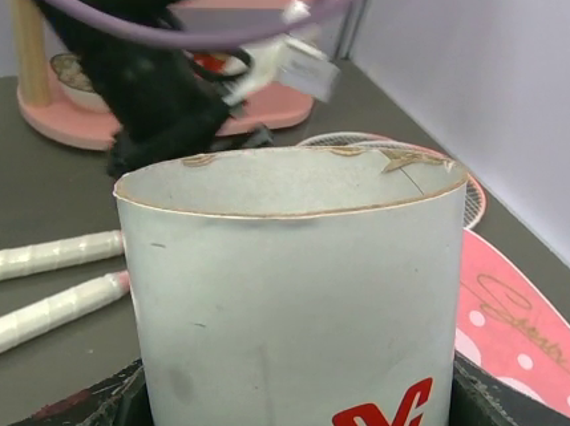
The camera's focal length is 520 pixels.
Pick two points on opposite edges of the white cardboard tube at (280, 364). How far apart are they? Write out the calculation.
True size: about 5.8 cm
Endpoints: (144, 364), (453, 364)
Size in the image = 453 - 144 = 309 px
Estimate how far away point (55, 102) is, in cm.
59.9
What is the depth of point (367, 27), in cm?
94.9
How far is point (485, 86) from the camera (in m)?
0.79
